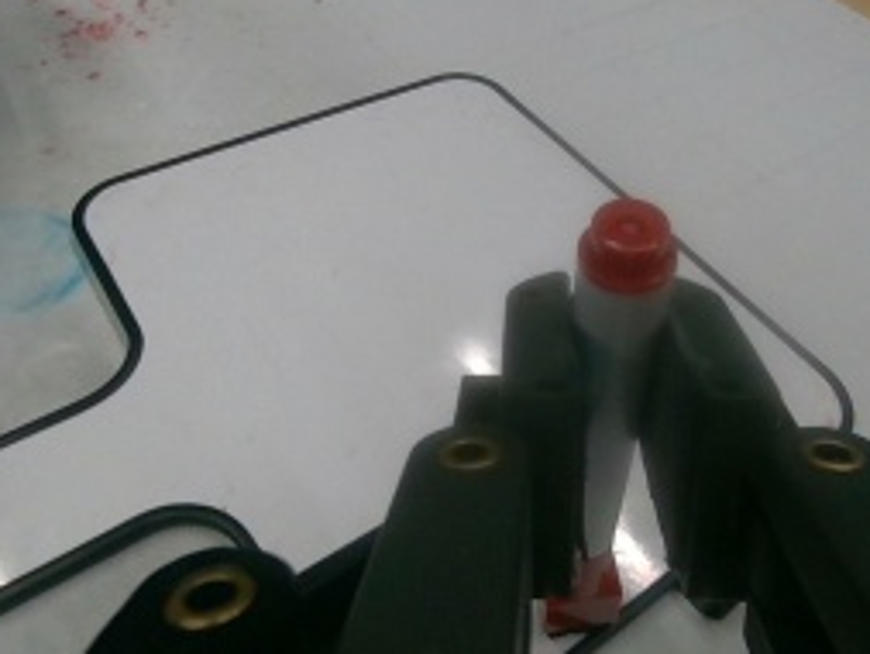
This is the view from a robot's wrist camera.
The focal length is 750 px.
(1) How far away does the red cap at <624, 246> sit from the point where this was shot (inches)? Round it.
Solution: 3 in from the camera.
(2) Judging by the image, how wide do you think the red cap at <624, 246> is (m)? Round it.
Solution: It's about 0.01 m across.
